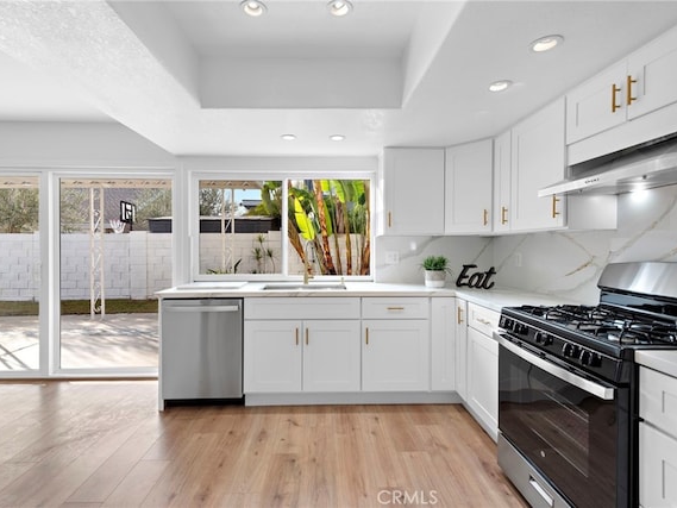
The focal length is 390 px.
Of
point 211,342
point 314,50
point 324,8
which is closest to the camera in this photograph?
point 324,8

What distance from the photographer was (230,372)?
9.79ft

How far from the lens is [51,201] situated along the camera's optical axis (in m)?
3.59

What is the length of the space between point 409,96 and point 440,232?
1393 millimetres

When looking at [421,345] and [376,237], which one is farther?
[376,237]

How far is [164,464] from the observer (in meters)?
2.21

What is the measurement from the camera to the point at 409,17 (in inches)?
78.6

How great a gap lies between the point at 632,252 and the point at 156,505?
2.73m

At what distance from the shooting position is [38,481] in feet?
6.68

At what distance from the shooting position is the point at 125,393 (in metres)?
3.27

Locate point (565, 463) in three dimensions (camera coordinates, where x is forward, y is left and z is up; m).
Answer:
(1.59, -0.90, -0.83)

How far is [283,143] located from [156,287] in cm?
186

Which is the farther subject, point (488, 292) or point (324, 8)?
point (488, 292)

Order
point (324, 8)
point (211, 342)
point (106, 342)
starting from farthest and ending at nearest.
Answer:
point (106, 342) → point (211, 342) → point (324, 8)

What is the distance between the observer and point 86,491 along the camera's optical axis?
6.41ft

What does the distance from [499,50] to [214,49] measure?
1.54 m

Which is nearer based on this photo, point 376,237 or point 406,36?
point 406,36

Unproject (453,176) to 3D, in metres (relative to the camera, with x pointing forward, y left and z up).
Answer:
(3.25, -0.94, 0.63)

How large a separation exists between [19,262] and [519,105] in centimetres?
434

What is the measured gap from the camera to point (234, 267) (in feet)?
12.5

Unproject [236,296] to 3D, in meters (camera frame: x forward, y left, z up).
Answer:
(3.01, 0.79, -0.33)

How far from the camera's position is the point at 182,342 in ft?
9.74

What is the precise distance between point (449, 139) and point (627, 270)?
5.03 feet
